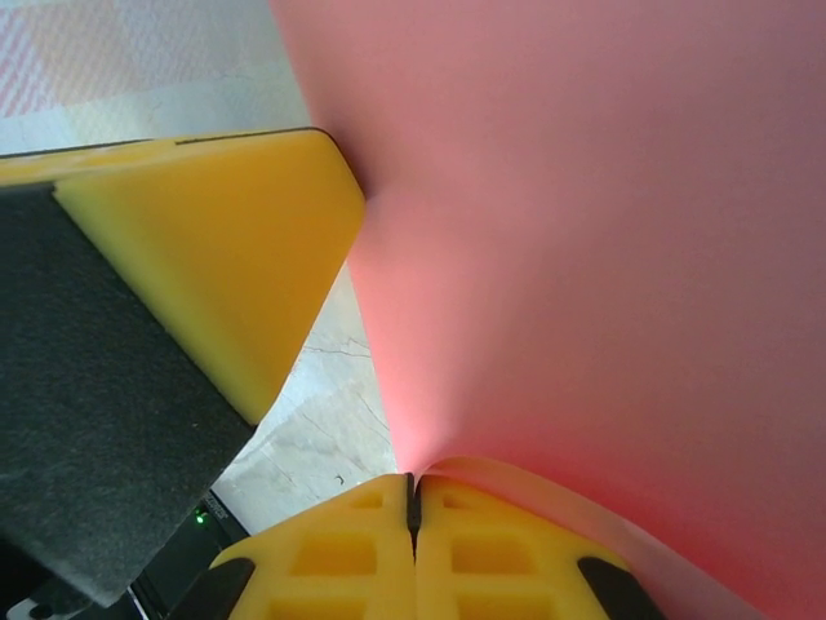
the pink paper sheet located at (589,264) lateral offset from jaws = Right 2.0cm
